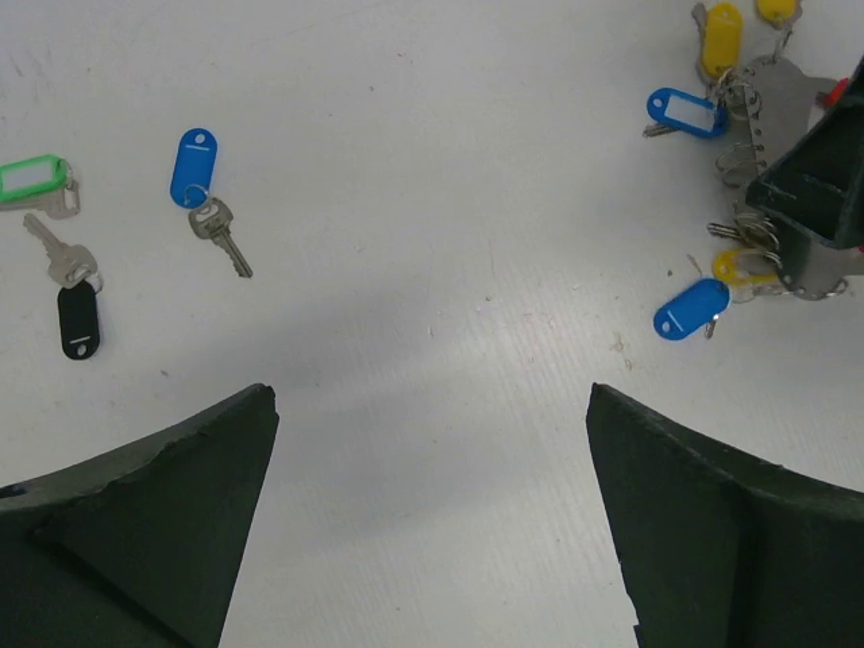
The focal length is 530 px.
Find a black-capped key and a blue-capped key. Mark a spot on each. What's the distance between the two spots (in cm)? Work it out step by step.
Black-capped key: pixel (77, 319), depth ≈ 30.1 cm
Blue-capped key: pixel (199, 184), depth ≈ 31.1 cm
Gap in the image plane ≈ 10.4 cm
Depth gap = 31.1 - 30.1 = 1.0 cm
Straight-line distance = √(gap in the image plane² + depth gap²) = √(10.4² + 1.0²) = 10.4 cm
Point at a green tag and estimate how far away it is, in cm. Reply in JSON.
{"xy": [34, 180], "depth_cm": 30.7}
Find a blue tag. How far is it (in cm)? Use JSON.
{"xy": [691, 309], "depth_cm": 30.9}
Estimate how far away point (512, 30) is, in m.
0.321
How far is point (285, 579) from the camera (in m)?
0.303
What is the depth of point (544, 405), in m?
0.311
